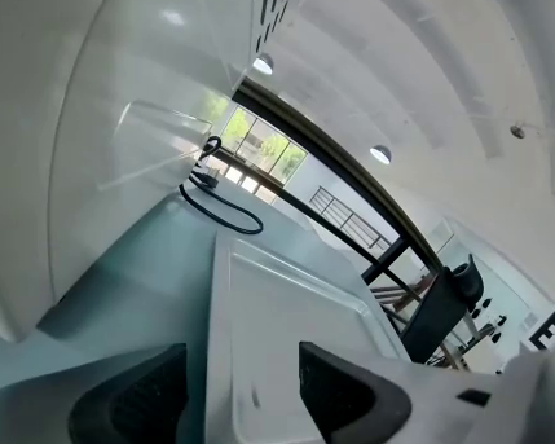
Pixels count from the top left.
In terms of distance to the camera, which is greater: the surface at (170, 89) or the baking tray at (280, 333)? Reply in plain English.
the baking tray at (280, 333)
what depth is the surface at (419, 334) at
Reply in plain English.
0.788 meters from the camera.
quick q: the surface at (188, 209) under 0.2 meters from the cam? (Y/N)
N
